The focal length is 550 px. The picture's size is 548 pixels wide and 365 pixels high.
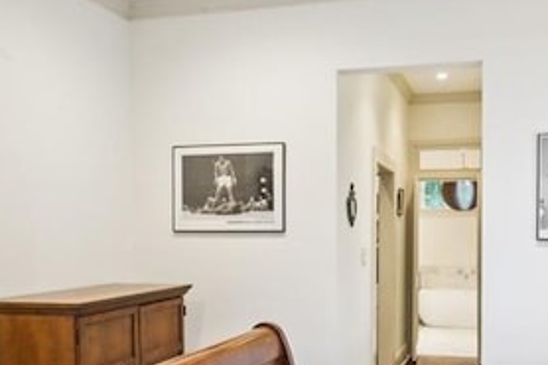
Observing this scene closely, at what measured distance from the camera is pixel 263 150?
3.66 meters

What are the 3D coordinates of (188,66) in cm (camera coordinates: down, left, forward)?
(-76, 52, 393)

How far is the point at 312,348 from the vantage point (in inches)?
136

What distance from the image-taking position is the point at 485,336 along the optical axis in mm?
2981

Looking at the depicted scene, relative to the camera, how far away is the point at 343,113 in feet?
11.9

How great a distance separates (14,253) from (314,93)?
73.6 inches

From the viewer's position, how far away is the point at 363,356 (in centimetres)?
380

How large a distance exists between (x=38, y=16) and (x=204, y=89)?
38.0 inches

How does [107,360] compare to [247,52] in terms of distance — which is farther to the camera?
[247,52]

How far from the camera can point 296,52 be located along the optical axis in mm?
3626

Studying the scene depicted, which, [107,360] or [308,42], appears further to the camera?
[308,42]

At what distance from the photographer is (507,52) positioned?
309 centimetres

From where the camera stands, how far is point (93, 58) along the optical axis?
12.5 ft

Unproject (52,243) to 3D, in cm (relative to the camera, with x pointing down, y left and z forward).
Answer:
(36, 119, 339)

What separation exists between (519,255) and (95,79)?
2818 millimetres

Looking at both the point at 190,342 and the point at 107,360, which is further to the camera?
the point at 190,342

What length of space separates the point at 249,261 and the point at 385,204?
163cm

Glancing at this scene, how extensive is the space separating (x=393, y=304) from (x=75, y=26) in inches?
126

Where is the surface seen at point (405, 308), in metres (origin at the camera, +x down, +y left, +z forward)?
(1.24, -1.30, 5.17)

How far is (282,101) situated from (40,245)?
1608 mm

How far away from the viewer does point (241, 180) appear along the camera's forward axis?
3708mm
